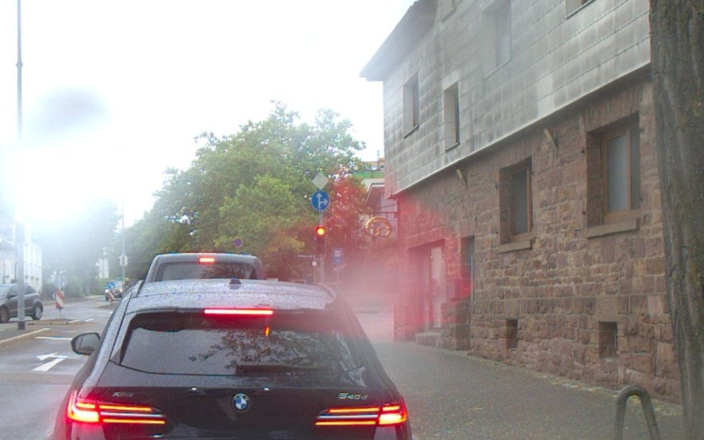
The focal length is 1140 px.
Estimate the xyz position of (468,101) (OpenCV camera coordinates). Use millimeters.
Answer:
(2033, -1980, 20596)

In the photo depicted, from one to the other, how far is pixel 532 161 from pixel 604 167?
2.99 metres

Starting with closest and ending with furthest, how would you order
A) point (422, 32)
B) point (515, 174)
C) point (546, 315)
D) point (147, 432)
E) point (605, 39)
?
point (147, 432), point (605, 39), point (546, 315), point (515, 174), point (422, 32)

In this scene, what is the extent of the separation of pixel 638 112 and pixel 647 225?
52.4 inches

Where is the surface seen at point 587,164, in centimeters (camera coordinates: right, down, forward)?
(311, -70, 1567)

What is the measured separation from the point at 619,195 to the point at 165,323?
11.1 m

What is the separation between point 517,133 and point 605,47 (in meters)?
3.95

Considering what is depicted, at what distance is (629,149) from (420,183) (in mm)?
10573

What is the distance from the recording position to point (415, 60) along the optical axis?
2448 cm

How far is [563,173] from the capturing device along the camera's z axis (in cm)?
1662

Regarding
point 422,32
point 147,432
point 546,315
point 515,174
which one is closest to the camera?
point 147,432

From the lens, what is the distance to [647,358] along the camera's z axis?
533 inches

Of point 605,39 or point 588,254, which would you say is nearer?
point 605,39

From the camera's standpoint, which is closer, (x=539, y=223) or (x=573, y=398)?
(x=573, y=398)

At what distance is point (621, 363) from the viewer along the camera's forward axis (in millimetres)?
14344

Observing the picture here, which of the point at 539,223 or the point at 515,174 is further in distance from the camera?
the point at 515,174

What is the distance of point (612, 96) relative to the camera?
14.8 meters

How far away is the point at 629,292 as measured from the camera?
14.2 metres

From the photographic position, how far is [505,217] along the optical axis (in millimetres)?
19468

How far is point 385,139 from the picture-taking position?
27.5m

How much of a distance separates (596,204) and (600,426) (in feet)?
16.1

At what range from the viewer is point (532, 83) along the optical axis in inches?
676

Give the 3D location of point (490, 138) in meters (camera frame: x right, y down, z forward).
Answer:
(2.26, -1.27, 19.24)
